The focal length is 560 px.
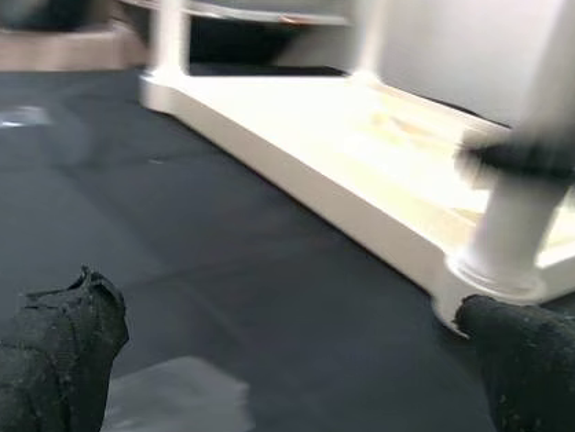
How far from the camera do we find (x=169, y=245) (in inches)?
13.45

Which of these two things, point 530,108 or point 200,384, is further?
point 530,108

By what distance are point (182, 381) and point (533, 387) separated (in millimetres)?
178

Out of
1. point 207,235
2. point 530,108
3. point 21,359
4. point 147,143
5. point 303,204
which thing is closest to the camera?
point 21,359

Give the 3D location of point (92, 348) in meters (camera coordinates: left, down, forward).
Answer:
(0.030, 0.020, 0.083)

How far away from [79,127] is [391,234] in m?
0.318

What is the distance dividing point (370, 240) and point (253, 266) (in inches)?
3.40

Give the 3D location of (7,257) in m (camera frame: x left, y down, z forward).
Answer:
(0.155, 0.023, 0.300)

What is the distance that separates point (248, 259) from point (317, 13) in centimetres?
69.0

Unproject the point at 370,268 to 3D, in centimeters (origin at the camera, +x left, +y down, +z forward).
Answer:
(-5.2, 3.4, 35.1)

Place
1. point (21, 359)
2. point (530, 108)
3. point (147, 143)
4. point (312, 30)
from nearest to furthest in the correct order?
point (21, 359) → point (530, 108) → point (147, 143) → point (312, 30)

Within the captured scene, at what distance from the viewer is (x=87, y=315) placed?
0.272 feet

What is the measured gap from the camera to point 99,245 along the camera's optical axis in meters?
0.329

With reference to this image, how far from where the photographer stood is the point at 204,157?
0.493 metres

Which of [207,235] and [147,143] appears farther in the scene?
[147,143]

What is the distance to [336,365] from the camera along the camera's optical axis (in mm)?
259

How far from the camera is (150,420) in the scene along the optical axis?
0.211 metres

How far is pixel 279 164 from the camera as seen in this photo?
17.98 inches

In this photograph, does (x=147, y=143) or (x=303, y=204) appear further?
(x=147, y=143)

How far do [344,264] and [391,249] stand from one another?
0.033 metres

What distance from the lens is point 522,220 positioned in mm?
298

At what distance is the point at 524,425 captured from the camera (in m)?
0.083

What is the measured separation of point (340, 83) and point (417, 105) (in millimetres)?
105
